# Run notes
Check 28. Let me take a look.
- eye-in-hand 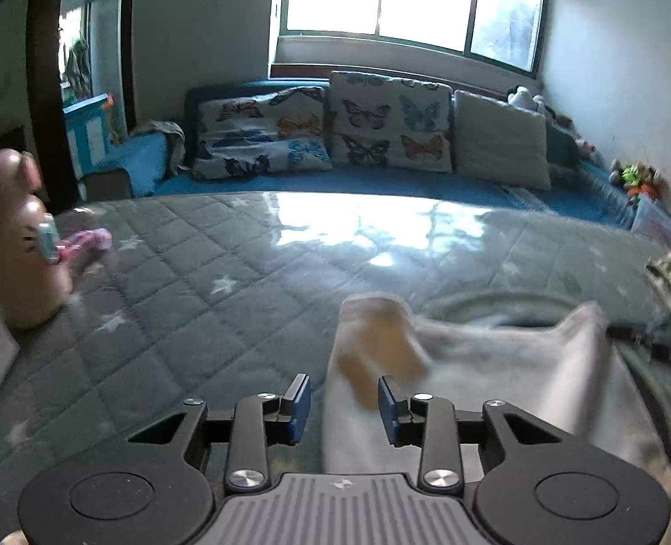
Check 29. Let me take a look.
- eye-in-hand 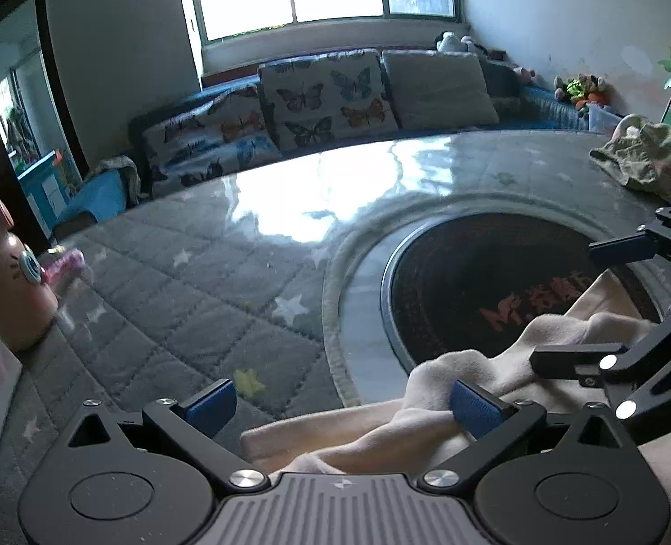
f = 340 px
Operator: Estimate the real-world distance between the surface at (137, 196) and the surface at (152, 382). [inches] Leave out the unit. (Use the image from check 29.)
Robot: 55.8
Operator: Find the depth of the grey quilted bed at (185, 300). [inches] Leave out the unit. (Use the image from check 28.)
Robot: 9.7
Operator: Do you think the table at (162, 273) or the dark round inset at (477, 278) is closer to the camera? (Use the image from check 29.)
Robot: dark round inset
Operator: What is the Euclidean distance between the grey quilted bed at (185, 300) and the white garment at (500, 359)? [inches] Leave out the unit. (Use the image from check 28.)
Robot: 9.7
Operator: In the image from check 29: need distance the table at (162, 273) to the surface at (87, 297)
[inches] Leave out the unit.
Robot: 3.8
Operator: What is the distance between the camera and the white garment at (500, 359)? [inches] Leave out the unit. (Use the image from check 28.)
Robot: 8.6
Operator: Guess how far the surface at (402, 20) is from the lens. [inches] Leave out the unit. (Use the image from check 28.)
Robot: 75.4
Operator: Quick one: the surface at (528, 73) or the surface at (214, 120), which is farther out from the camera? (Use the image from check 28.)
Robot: surface at (528, 73)
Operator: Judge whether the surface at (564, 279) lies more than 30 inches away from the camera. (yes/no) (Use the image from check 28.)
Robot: No.
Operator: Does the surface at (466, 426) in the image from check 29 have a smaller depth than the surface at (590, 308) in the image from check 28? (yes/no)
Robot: Yes.
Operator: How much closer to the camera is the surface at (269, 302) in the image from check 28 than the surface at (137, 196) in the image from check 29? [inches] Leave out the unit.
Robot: 40.9
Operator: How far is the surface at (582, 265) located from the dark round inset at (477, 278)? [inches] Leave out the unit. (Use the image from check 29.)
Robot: 4.1
